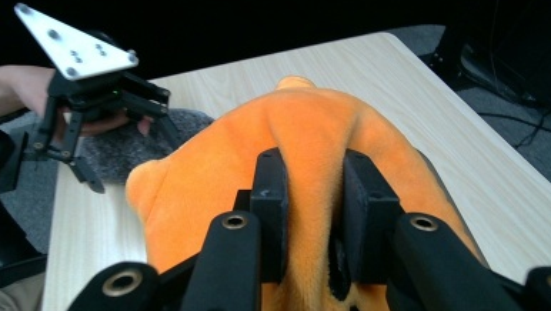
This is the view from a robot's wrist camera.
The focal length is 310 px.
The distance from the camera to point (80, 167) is 29 cm.
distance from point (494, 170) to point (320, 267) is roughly 43 cm
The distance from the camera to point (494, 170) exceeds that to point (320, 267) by 33 cm.
